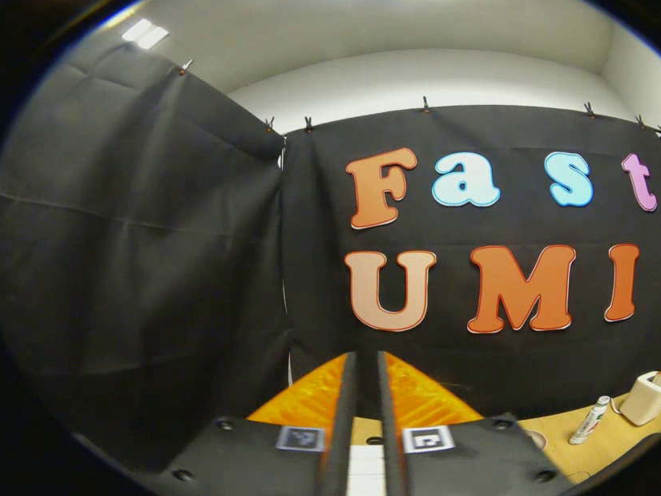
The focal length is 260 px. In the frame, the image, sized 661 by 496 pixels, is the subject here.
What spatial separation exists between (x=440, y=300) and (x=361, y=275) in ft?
1.03

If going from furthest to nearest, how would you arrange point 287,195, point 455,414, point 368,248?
point 287,195, point 368,248, point 455,414

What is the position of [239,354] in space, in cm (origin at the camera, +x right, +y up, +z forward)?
(-34.1, -43.2, 81.9)

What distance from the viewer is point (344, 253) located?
3.326 ft

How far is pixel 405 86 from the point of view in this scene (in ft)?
4.07

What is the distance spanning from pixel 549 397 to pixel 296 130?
1.81 meters

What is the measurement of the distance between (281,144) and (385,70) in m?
0.94

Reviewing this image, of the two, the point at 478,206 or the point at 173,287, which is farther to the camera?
the point at 478,206

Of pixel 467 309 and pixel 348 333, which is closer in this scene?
pixel 467 309

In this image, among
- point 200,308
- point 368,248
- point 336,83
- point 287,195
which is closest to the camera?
point 200,308

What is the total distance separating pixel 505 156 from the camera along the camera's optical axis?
71.2 centimetres

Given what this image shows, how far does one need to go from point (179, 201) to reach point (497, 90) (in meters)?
1.67

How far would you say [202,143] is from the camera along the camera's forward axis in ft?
2.50

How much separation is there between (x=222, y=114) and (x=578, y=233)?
1.38 meters

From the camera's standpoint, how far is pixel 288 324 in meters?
1.10

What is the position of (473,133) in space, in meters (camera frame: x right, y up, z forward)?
(0.535, 0.513, 0.788)

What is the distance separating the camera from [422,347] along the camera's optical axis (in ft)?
2.57

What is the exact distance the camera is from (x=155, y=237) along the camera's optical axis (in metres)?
0.58

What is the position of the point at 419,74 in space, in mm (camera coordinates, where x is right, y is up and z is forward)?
(513, 1267, 1201)

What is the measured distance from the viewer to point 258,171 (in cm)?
108.4

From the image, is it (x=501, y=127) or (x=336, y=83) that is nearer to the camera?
(x=501, y=127)

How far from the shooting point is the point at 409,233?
2.845 ft

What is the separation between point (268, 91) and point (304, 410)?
91.34 inches
